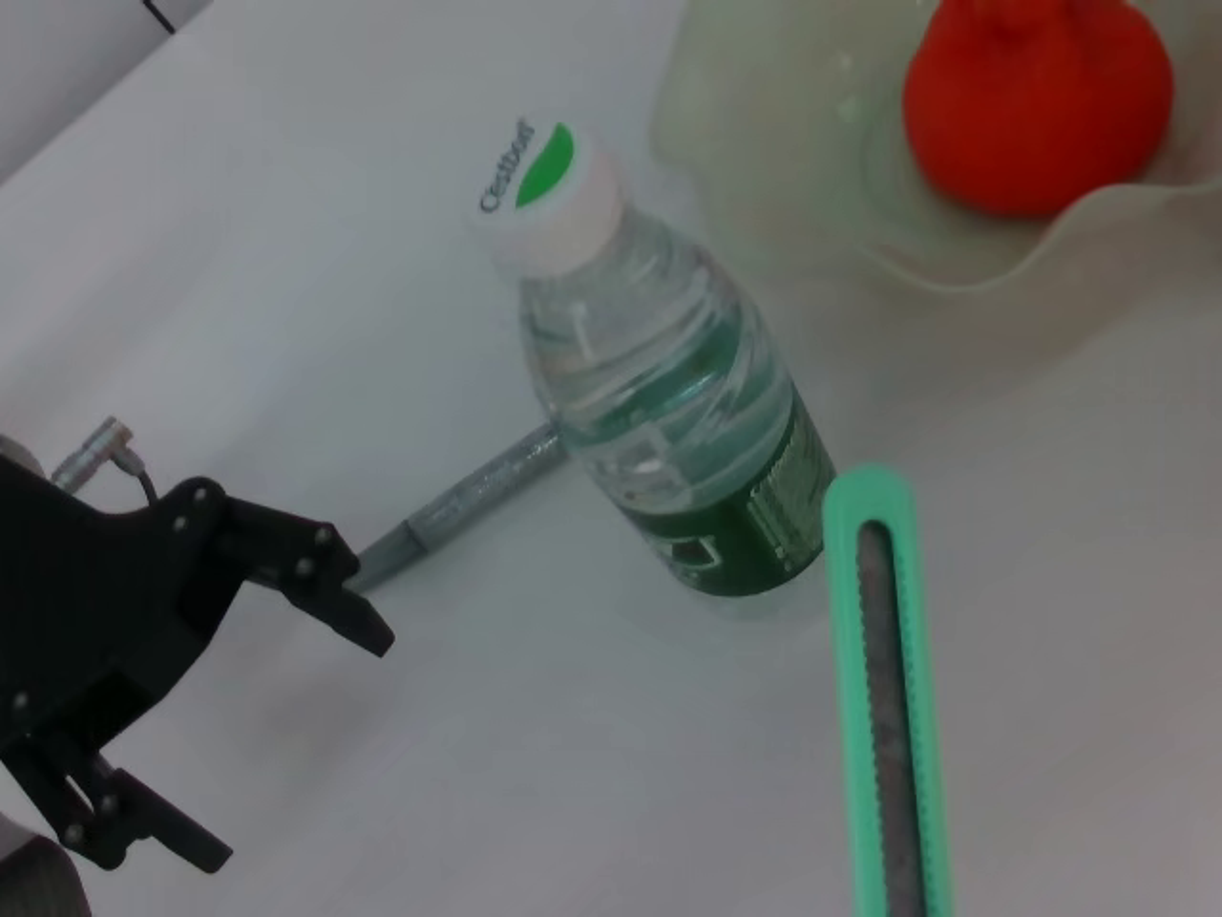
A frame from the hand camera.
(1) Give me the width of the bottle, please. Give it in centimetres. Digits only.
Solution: 5.6
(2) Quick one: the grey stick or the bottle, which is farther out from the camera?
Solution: grey stick
